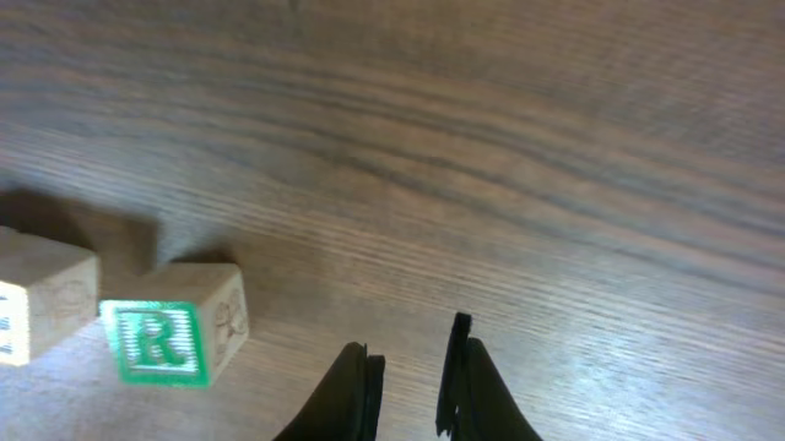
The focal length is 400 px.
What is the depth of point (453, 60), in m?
0.12
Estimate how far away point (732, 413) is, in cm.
14.5
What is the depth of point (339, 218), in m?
0.14
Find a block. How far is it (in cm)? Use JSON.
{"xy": [176, 320], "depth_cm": 11.6}
